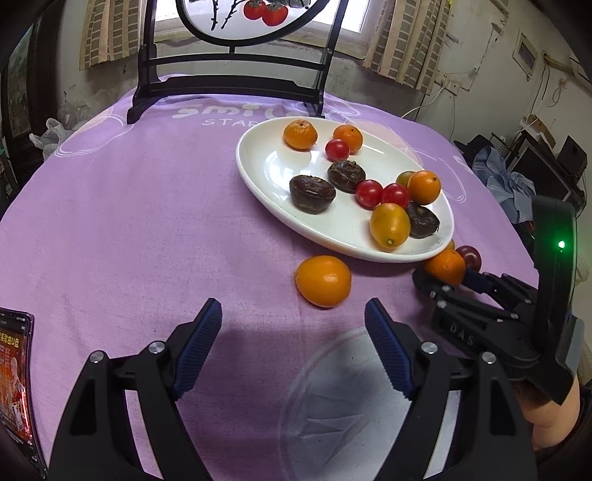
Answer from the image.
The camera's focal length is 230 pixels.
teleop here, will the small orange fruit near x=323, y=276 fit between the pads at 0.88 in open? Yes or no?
no
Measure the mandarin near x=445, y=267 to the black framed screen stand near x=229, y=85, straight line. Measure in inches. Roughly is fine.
17 in
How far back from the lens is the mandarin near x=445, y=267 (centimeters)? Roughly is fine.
17 cm
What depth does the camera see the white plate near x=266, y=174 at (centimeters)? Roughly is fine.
23 cm
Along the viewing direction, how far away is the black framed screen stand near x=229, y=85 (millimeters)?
339 mm
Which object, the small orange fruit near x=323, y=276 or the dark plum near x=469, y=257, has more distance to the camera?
the dark plum
